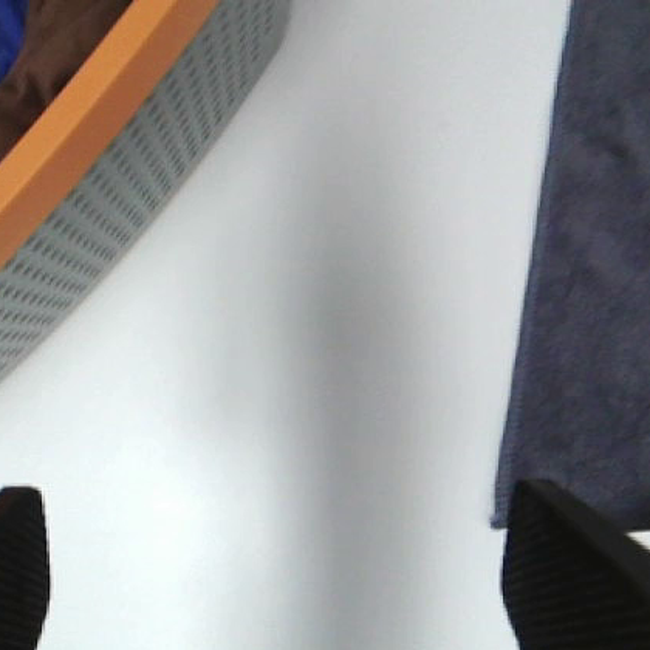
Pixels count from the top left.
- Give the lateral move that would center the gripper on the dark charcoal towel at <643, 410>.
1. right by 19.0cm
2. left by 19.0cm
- 1. right by 19.0cm
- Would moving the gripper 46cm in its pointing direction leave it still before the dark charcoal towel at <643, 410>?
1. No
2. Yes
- 1. No
